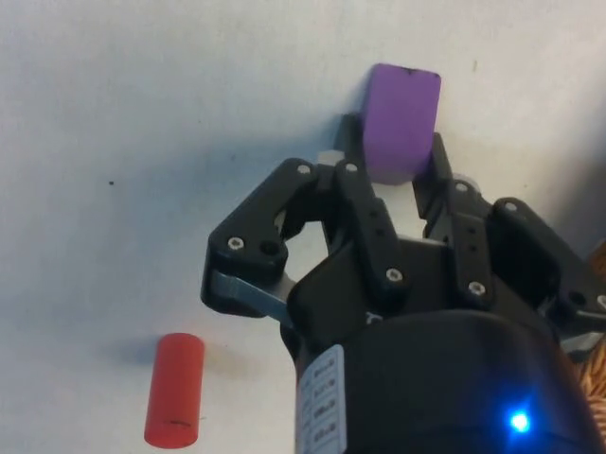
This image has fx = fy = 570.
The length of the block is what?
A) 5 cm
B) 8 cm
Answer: A)
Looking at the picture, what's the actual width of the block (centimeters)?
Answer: 3 cm
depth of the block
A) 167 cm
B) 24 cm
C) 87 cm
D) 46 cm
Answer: B)
